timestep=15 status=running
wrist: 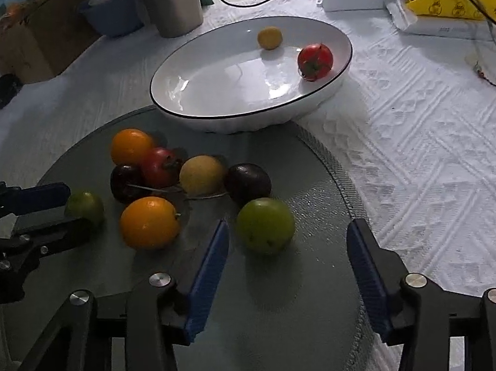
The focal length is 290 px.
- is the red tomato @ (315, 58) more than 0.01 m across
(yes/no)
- Yes
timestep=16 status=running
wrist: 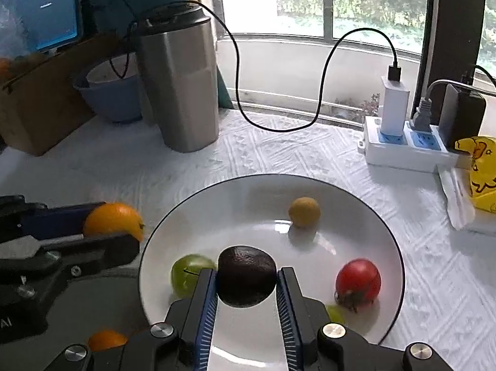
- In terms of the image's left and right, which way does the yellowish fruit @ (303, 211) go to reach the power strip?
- Right
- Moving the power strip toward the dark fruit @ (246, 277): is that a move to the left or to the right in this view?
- Left
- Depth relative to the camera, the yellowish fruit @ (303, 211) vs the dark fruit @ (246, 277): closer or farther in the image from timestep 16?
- Farther
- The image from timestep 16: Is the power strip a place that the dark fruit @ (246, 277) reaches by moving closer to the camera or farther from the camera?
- Farther
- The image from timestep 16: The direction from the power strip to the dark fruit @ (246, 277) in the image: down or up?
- Down
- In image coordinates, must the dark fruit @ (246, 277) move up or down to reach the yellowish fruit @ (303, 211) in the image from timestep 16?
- Up
